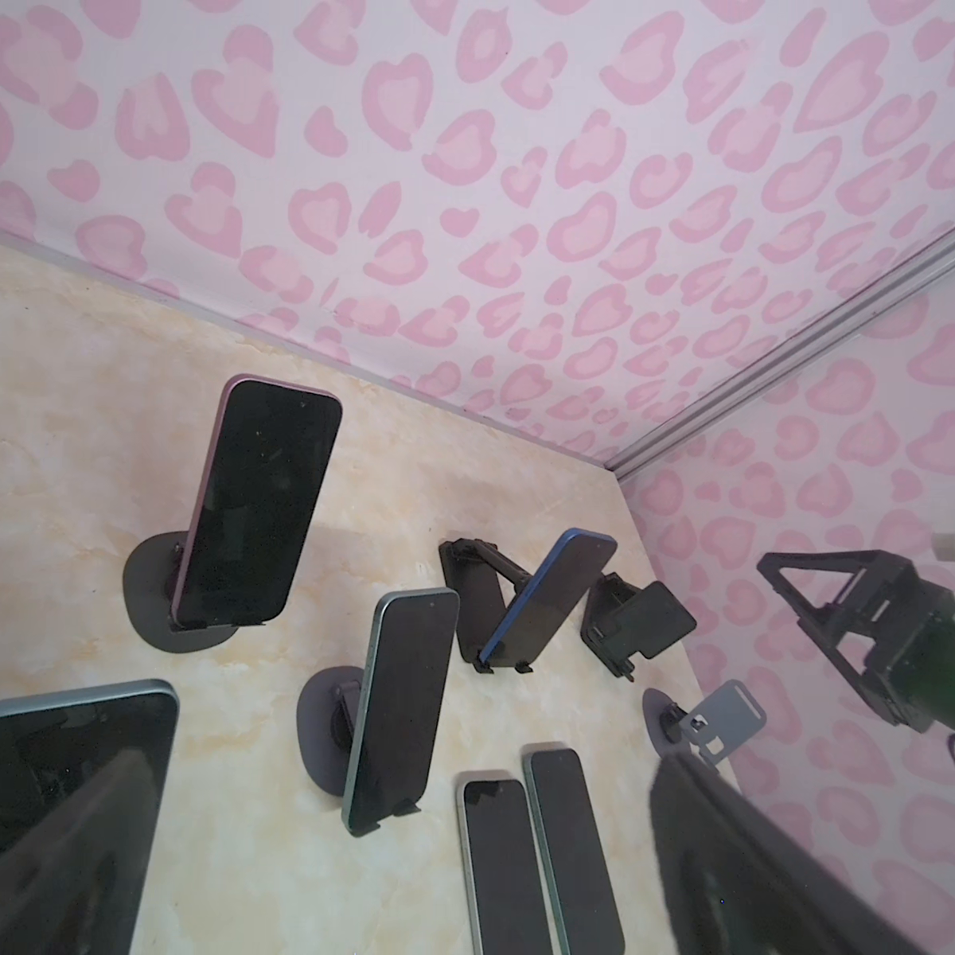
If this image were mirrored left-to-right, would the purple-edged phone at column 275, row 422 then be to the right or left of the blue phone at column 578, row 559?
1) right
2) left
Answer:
1)
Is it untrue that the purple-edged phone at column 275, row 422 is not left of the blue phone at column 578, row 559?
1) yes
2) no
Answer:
1)
